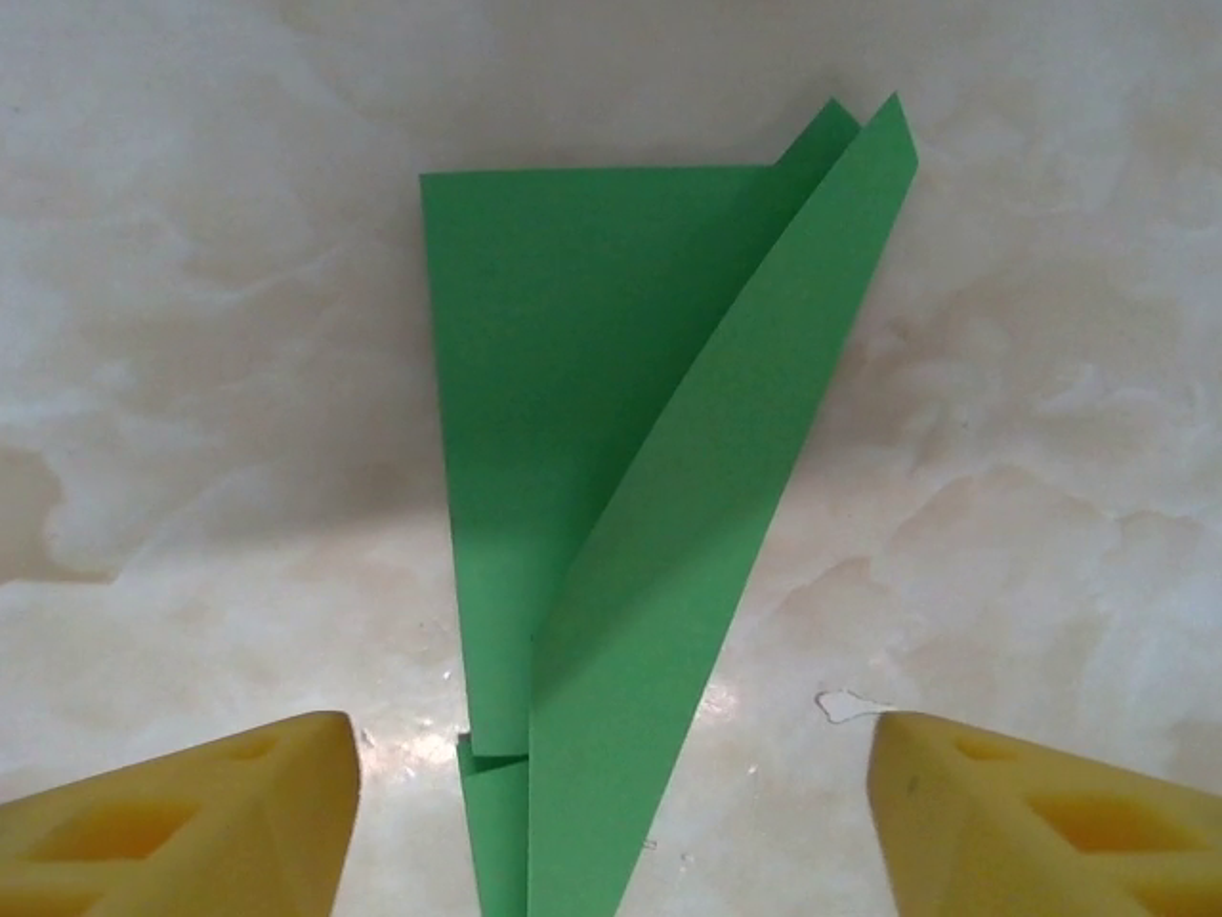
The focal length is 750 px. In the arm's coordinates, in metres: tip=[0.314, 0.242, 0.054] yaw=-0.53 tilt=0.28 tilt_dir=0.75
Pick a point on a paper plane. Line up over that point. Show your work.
Paper plane: at (632, 478)
Where the gripper would land: (601, 662)
Gap right in the image ≈ 0.005 m
Gap up in the image ≈ 0.029 m
Image right, in the arm's axes = (cos(yaw), sin(yaw)) = (cos(-0.53), sin(-0.53)) = (0.863, -0.506)
Image up, in the arm's axes = (-sin(yaw), cos(yaw)) = (0.506, 0.863)
Move = gap right × image right + gap up × image up = 0.005 × (0.863, -0.506) + 0.029 × (0.506, 0.863) = (0.019, 0.022) m
New position = tip + move = (0.314, 0.242) + (0.019, 0.022) = (0.333, 0.264) m
Length of the move = √(0.019² + 0.022²) = 0.029 m
Lined up already (within 0.02 m)? 0.029 ≥ 0.02, so no
